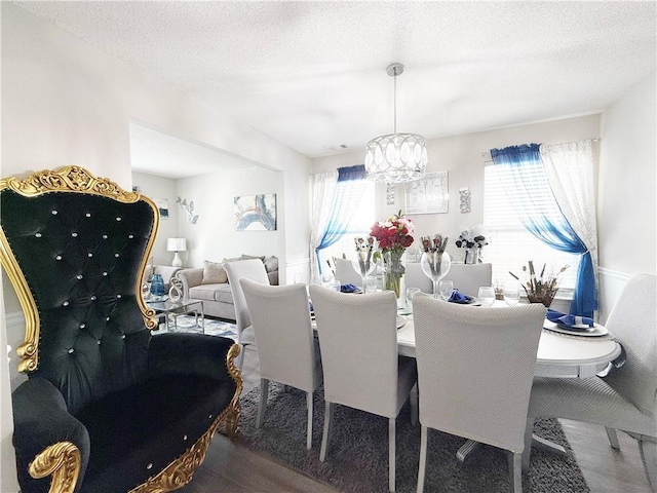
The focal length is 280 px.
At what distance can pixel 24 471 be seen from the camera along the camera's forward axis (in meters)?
0.96

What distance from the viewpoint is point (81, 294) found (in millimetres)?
1484

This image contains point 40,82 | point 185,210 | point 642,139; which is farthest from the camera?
point 185,210

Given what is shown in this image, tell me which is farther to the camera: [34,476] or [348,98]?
[348,98]

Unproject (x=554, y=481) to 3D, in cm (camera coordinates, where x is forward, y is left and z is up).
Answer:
(140, -114, -118)

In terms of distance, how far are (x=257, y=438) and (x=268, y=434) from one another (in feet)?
0.23

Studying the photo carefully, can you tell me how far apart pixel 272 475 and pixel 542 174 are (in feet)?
12.8

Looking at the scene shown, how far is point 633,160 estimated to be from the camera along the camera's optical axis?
247cm

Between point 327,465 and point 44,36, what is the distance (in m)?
2.95

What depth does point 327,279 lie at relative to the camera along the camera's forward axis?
251 cm

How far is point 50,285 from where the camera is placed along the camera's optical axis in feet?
4.49

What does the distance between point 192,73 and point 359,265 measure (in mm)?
2002

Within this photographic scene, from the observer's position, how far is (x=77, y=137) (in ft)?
5.83

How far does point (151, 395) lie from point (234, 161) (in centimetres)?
398

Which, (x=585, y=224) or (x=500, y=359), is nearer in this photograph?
(x=500, y=359)

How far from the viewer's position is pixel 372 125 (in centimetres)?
331

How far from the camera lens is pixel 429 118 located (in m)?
3.14

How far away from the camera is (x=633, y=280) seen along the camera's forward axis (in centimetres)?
151

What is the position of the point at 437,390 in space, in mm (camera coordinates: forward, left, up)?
(1259, -492, -649)

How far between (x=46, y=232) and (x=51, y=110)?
0.83 m

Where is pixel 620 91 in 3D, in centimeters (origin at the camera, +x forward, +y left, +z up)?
(255, -267, 141)

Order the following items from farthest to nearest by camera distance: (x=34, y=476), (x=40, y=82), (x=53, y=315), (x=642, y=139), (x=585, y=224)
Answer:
(x=585, y=224) > (x=642, y=139) > (x=40, y=82) > (x=53, y=315) > (x=34, y=476)
